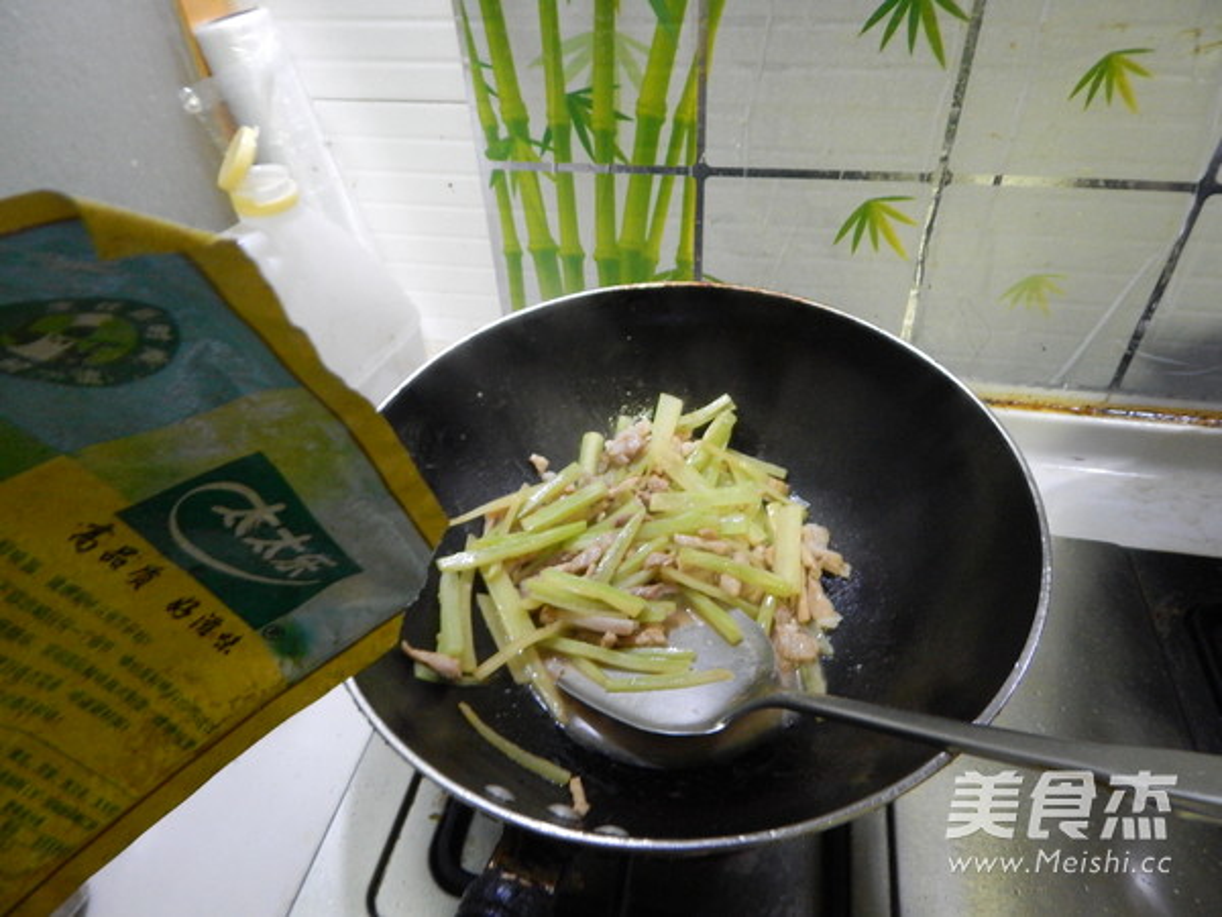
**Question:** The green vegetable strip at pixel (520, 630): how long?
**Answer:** It comes to about 0.074 m.

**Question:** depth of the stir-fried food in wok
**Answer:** Around 0.388 m.

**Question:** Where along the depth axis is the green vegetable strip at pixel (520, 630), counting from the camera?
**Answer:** Roughly 0.366 m from the viewpoint.

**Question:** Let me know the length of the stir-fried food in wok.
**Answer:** Roughly 0.199 m.

